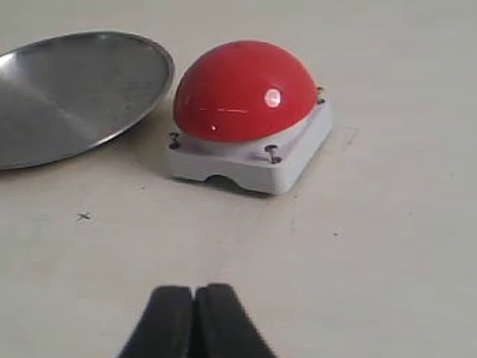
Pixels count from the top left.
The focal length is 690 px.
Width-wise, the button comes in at 10.3 centimeters.
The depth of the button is 41.5 centimeters.
